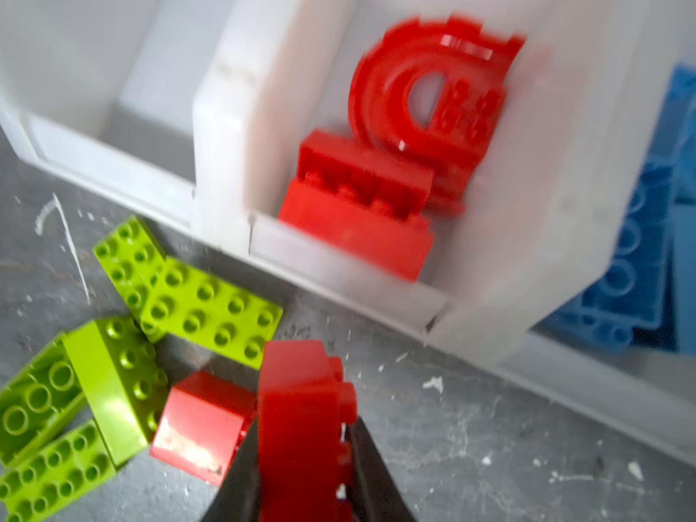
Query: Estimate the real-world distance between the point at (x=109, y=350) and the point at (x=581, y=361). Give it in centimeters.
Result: My estimate is 21 centimeters.
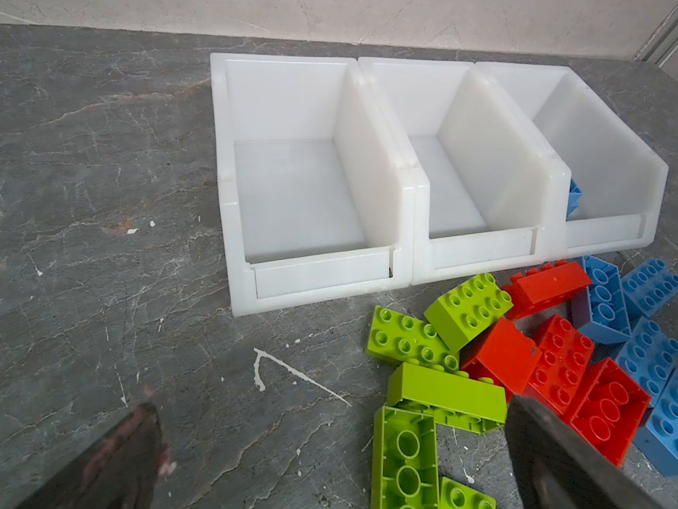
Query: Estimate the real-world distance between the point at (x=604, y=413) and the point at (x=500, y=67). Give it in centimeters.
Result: My estimate is 29 centimeters.
